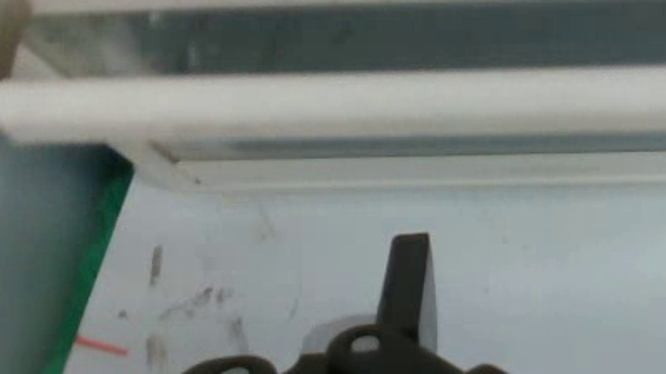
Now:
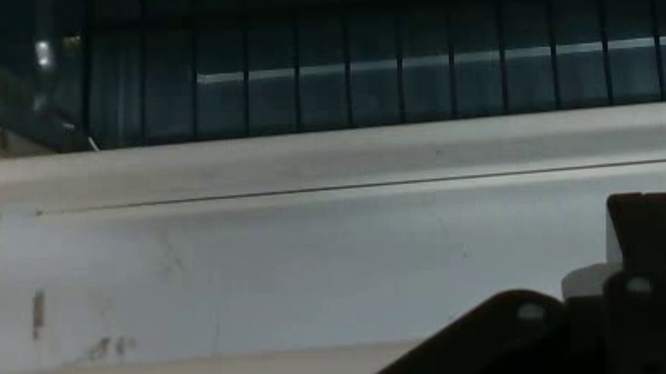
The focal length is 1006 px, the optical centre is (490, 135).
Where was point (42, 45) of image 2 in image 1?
[191, 45]
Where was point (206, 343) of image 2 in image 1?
[289, 297]
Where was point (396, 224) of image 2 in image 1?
[450, 212]
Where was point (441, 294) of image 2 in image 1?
[483, 271]
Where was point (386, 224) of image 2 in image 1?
[441, 212]
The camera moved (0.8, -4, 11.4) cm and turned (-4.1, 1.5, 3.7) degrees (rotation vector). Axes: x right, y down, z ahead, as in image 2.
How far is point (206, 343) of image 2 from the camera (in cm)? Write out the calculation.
Match in image 1: (289, 297)
Lens distortion: small
With the camera's turn undone = (289, 297) rotated by (4.1, -1.5, -3.7) degrees = (272, 238)
Disparity in y = 238 - 343 = -105 px
Pixels from centre = 238 - 135 = 103 px
Depth = (focal length × move down - pixels from centre × move ahead) / disparity = (1006 × (-4) - 103 × 11.4) / (-105) = (-4024 - 1174.2) / (-105) = -5198.2 / (-105) = 49.5 cm
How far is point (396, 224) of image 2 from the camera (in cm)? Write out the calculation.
Match in image 1: (450, 212)
Lens distortion: small
With the camera's turn undone = (450, 212) rotated by (4.1, -1.5, -3.7) degrees = (426, 143)
Disparity in y = 143 - 224 = -81 px
Pixels from centre = 143 - 135 = 8 px
Depth = (focal length × move down - pixels from centre × move ahead) / disparity = (1006 × (-4) - 8 × 11.4) / (-81) = (-4024 - 91.2) / (-81) = -4115.2 / (-81) = 50.8 cm
